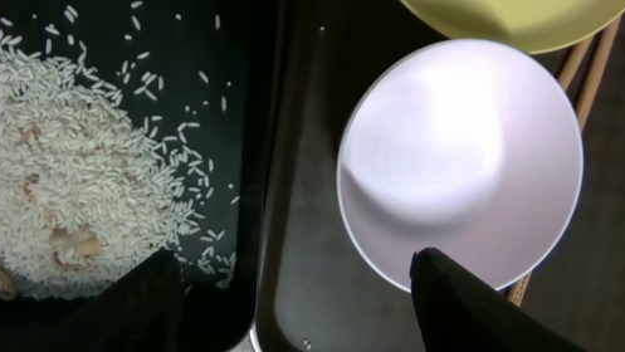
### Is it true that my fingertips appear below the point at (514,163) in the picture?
yes

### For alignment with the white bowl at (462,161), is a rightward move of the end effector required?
yes

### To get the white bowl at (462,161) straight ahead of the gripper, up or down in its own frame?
down

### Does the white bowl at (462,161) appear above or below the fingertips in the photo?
above

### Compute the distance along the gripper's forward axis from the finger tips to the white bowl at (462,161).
5.0 in

